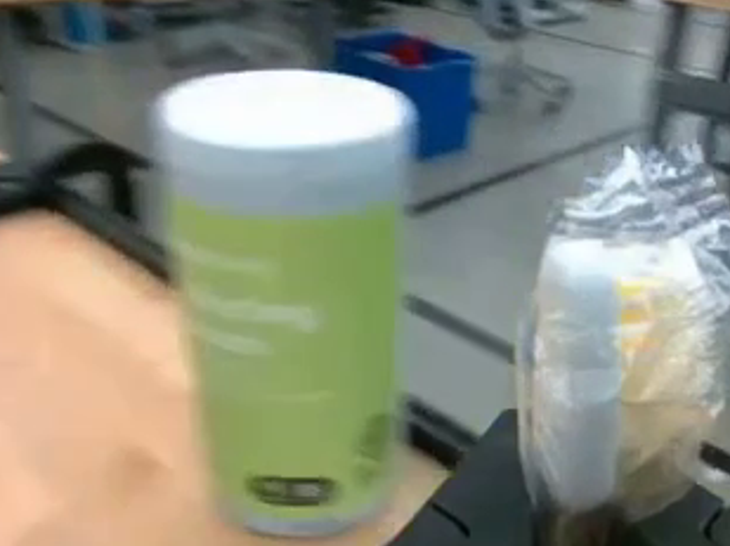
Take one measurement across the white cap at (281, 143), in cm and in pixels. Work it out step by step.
Real span ≈ 10.2 cm
Edge pixels: (157, 143), (412, 143)
Apparent span = 412 − 157 = 255 px
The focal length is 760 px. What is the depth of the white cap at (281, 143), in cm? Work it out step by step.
Depth = focal length × real span ÷ apparent span = 760 × 10.2 ÷ 255 = 30.4 cm
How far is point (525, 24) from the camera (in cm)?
362.4
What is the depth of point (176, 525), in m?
0.393
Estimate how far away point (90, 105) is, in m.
3.380
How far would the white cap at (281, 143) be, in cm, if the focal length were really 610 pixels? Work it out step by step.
Depth = focal length × real span ÷ apparent span = 610 × 10.2 ÷ 255 = 24.4 cm
